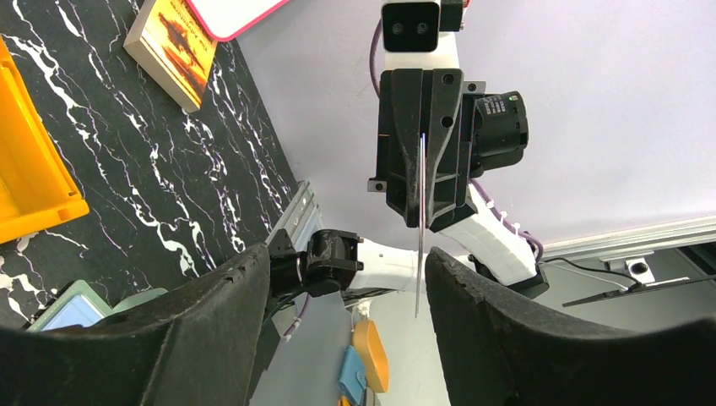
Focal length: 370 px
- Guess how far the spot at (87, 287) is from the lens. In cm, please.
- 29.8 centimeters
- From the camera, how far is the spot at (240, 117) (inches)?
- 24.0 inches
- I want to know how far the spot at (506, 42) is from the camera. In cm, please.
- 62.5 centimeters
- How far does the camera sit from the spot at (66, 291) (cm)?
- 28.2 centimeters
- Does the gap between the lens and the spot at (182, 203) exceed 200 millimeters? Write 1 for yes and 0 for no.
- 1
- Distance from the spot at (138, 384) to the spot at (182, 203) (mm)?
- 413 millimeters
